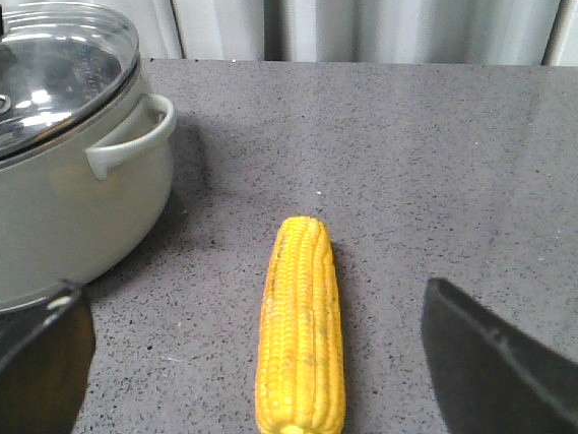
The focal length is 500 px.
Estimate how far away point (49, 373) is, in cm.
9.5
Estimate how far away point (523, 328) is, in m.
0.326
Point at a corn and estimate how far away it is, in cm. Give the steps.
Pixel: (303, 327)
Endpoints: (260, 325), (341, 325)
Apparent size = 341 - 260 = 81 px
Physical size ≈ 4.9 cm
Distance = focal length * physical size / apparent size = 500 * 4.9 / 81 = 30.2 cm
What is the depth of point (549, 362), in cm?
7.9
